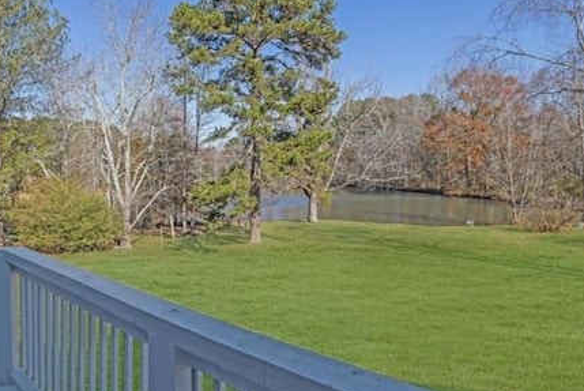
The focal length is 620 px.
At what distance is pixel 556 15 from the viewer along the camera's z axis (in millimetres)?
8230

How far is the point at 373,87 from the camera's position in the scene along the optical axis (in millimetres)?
19535

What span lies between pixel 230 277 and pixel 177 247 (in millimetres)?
4286

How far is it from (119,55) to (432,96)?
17609 mm

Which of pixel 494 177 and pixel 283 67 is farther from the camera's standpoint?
pixel 494 177

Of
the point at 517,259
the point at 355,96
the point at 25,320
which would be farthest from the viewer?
the point at 355,96

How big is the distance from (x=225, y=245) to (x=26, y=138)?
15.5 ft

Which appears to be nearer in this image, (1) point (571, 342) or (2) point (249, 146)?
(1) point (571, 342)

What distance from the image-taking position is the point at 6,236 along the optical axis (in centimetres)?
1259

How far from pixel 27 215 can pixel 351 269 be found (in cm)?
674

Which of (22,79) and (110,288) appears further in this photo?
(22,79)

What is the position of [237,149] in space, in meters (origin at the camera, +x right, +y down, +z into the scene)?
(-1.24, -1.05, 13.90)

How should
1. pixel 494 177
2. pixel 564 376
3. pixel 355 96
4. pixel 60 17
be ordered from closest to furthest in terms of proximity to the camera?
1. pixel 564 376
2. pixel 60 17
3. pixel 355 96
4. pixel 494 177

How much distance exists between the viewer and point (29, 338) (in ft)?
8.54

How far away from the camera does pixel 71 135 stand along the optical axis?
14.1m

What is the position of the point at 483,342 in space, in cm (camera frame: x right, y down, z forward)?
(175, 134, 572)

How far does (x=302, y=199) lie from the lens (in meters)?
24.2

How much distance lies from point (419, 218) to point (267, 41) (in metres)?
9.41

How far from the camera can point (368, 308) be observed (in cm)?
714

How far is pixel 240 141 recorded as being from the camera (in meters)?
13.5

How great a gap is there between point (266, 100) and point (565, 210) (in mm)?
8632

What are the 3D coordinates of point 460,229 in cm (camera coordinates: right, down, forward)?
(437, 88, 1621)

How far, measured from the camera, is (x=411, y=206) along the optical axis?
77.9 feet
